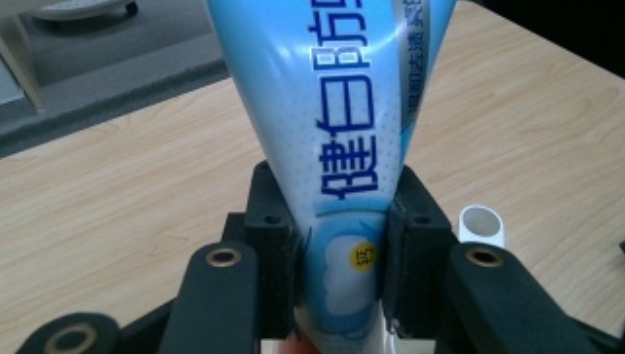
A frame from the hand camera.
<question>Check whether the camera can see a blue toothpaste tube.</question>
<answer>yes</answer>
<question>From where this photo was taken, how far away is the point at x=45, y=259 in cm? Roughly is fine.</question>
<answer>33 centimeters</answer>
